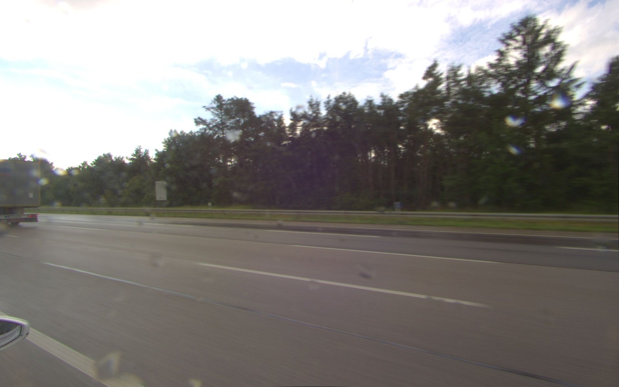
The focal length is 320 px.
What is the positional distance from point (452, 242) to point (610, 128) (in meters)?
19.5

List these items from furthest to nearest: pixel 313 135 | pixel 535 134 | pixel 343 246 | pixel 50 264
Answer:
pixel 313 135, pixel 535 134, pixel 343 246, pixel 50 264

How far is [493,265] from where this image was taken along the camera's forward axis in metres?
7.47

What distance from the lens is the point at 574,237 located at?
43.5 ft

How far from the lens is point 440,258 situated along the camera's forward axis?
8.35m

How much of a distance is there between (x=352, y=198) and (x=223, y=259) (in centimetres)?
2816

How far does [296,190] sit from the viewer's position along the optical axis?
37014 millimetres

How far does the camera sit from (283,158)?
37.6 metres

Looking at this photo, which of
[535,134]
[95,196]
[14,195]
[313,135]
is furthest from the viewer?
[95,196]

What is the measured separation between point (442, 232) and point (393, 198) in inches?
815

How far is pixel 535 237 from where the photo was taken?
43.9ft

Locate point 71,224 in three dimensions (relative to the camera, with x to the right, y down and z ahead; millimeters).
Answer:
(-15716, 1611, 20866)

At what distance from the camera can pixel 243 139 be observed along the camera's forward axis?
156 feet

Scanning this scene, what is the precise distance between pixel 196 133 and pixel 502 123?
4085 centimetres

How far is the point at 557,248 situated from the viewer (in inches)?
394

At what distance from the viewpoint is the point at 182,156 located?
5198 centimetres

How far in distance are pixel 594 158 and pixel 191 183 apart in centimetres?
5018

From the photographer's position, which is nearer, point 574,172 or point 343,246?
point 343,246

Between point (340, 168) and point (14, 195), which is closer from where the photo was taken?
point (14, 195)

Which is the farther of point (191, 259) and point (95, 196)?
point (95, 196)

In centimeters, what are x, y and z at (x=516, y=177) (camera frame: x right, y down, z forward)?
(1595, -165, 2446)

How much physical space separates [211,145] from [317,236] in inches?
1580

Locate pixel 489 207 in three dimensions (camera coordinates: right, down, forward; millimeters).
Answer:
(15827, 678, 27915)
